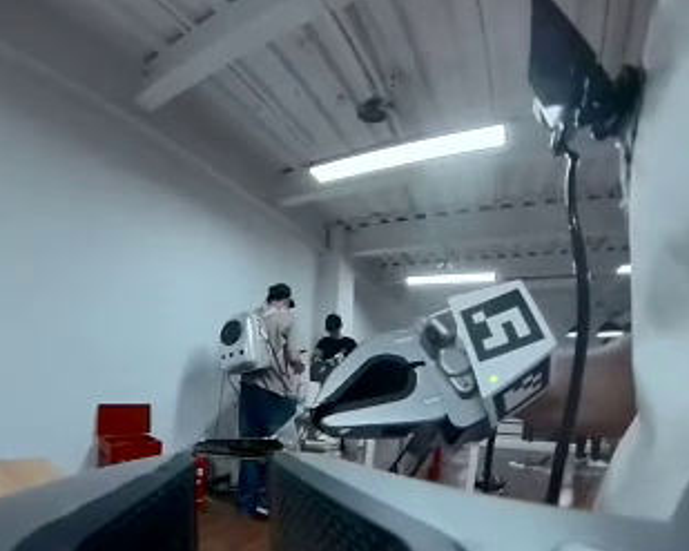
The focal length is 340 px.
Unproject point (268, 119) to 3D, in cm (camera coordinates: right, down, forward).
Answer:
(-45.2, -102.8, 207.5)

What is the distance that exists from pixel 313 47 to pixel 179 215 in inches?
46.80

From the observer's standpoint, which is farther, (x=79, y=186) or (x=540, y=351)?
(x=79, y=186)

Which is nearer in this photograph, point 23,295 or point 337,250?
point 23,295

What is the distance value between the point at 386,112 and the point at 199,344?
65.39 inches

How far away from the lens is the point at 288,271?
296.6cm

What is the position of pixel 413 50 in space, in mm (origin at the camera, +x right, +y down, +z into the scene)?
(400, -1136, 1616)

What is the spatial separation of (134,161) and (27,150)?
0.587 m

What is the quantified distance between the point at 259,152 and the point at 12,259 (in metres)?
1.851

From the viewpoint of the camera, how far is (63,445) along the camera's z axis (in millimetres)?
1069

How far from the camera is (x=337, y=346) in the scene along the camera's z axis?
294.9cm

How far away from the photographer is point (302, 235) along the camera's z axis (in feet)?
10.347

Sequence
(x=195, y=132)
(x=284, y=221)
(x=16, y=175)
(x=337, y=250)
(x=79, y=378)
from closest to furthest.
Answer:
(x=16, y=175) → (x=79, y=378) → (x=195, y=132) → (x=284, y=221) → (x=337, y=250)

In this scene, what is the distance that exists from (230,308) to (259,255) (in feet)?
1.761

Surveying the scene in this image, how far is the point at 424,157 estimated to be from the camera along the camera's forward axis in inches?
69.48

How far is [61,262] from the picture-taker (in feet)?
3.763

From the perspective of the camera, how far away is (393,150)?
172.0 centimetres

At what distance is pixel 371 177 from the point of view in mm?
2501

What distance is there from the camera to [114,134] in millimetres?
1419

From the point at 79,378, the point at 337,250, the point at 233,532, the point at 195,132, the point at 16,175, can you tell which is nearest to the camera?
the point at 16,175

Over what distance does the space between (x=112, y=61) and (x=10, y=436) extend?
6.214 ft

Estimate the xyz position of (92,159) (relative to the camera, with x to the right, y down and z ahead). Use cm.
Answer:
(-118.3, -60.4, 130.2)

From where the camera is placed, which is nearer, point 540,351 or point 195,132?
point 540,351
